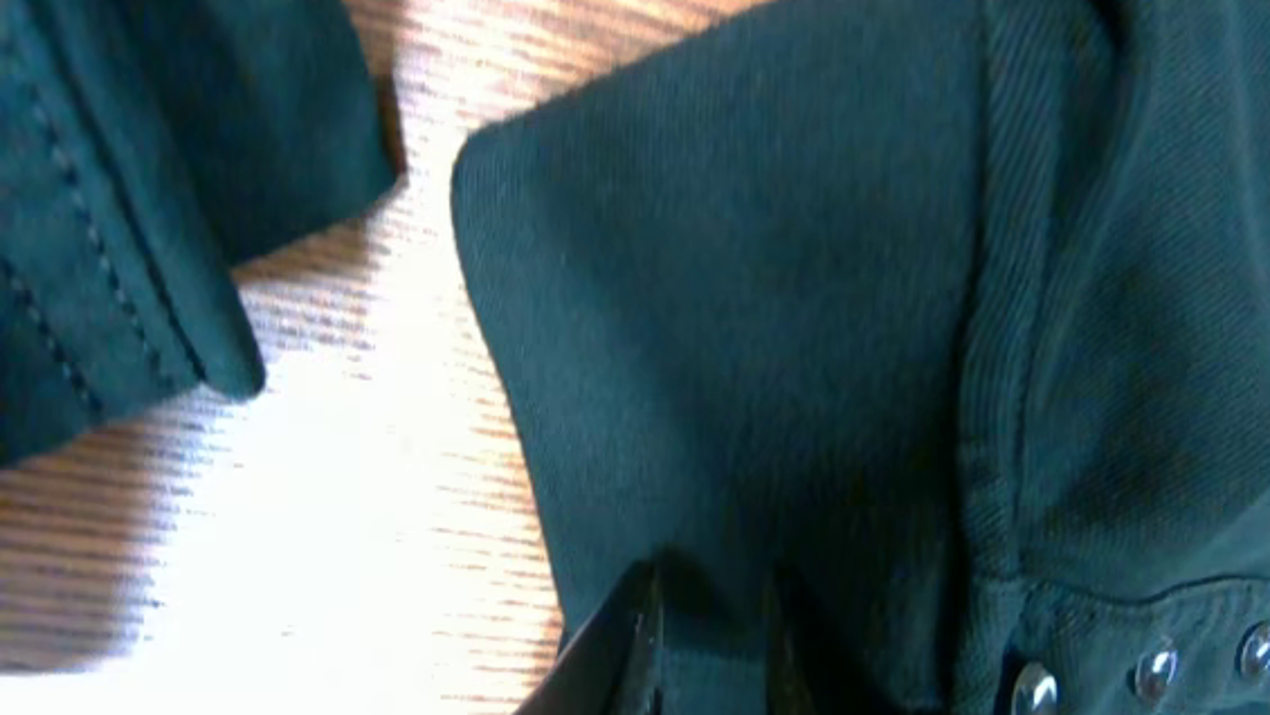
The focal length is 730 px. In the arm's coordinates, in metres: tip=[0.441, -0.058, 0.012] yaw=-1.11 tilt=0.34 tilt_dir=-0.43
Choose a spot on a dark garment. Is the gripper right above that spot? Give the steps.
Dark garment: pixel (951, 268)
Where the gripper would land: (703, 574)
Gap right in the image ≈ 0.026 m
Gap up in the image ≈ 0.043 m
Image right, in the arm's axes = (cos(yaw), sin(yaw)) = (cos(-1.11), sin(-1.11)) = (0.445, -0.896)
Image up, in the arm's axes = (-sin(yaw), cos(yaw)) = (0.896, 0.445)
Move = gap right · image right + gap up · image up = 0.026 · (0.445, -0.896) + 0.043 · (0.896, 0.445) = (0.050, -0.004) m
New position = tip + move = (0.441, -0.058) + (0.050, -0.004) = (0.491, -0.062) m
Distance to move = √(0.050² + (-0.004)²) = 0.050 m
Lined up (within 0.02 m)? 0.050 ≥ 0.02, so no
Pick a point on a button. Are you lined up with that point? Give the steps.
Button: pixel (1262, 639)
Where the gripper would land: (703, 574)
Gap right in the image ≈ 0.104 m
Gap up in the image ≈ -0.029 m
Image right, in the arm's axes = (cos(yaw), sin(yaw)) = (cos(-1.11), sin(-1.11)) = (0.445, -0.896)
Image up, in the arm's axes = (-sin(yaw), cos(yaw)) = (0.896, 0.445)
Move = gap right · image right + gap up · image up = 0.104 · (0.445, -0.896) + (-0.029) · (0.896, 0.445) = (0.020, -0.106) m
New position = tip + move = (0.441, -0.058) + (0.020, -0.106) = (0.461, -0.164) m
Distance to move = √(0.020² + (-0.106)²) = 0.108 m
Lined up (within 0.02 m)? 0.108 ≥ 0.02, so no
